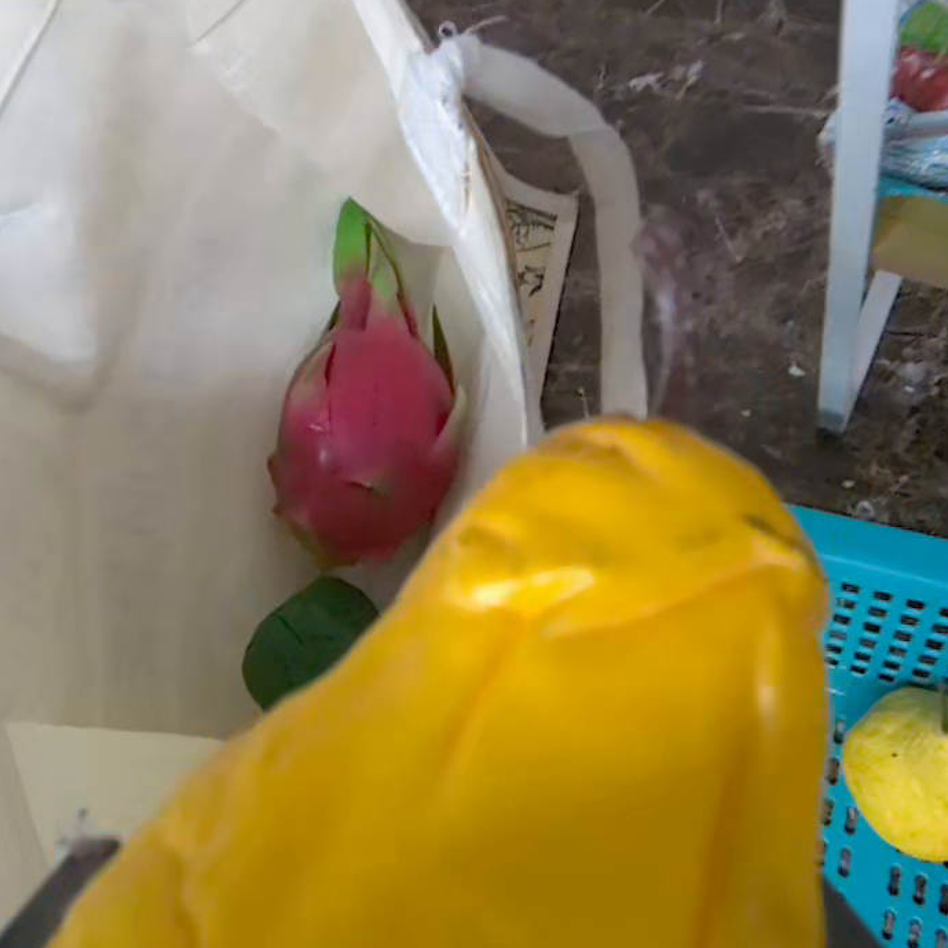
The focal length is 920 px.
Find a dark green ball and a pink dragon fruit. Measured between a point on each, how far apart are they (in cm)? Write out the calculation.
Dark green ball: pixel (306, 637), depth ≈ 40.3 cm
Pink dragon fruit: pixel (365, 427), depth ≈ 41.6 cm
Difference in the image plane ≈ 8.9 cm
Depth difference = 41.6 − 40.3 = 1.3 cm
Distance = √(difference in the image plane² + depth difference²) = √(8.9² + 1.3²) = 9.0 cm
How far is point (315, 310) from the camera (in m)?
0.483
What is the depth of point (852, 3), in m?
0.208
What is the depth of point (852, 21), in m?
0.213
